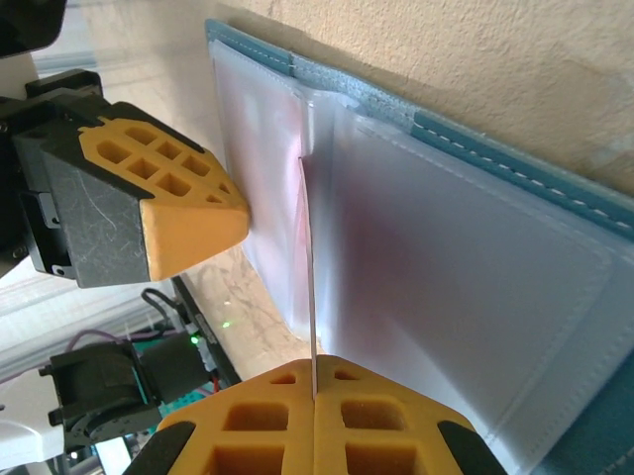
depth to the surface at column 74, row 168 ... 122mm.
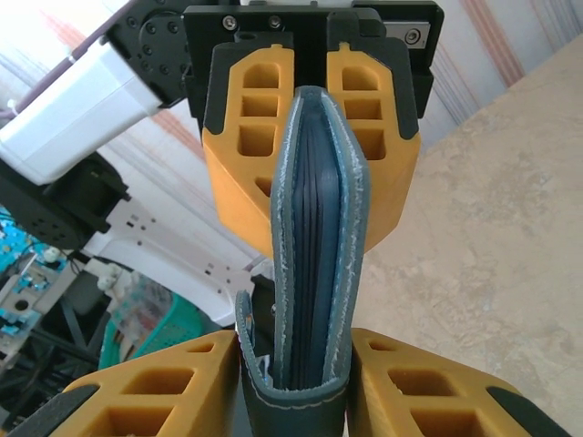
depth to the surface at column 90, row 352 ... 2823mm.
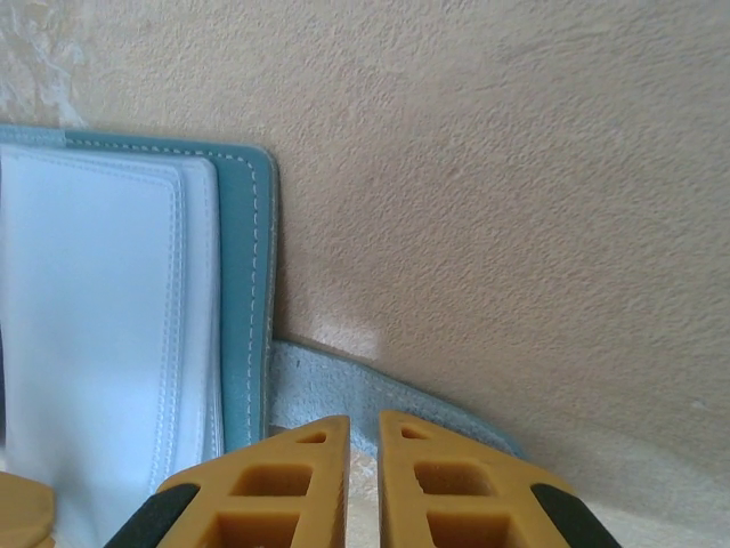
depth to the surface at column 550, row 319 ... 74mm.
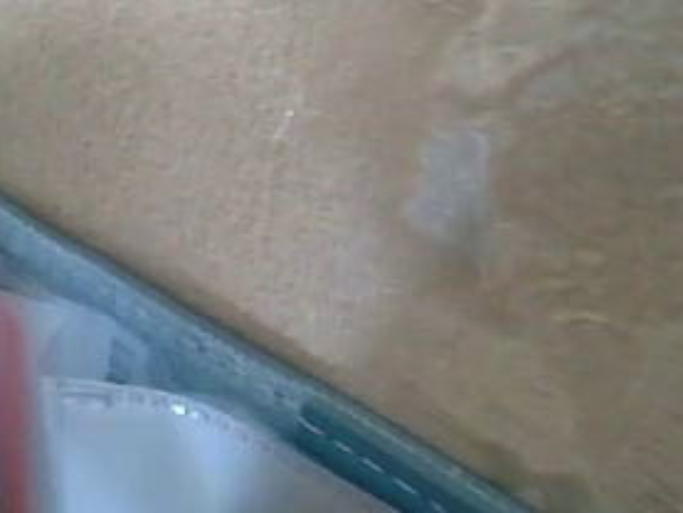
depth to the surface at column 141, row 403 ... 91mm.
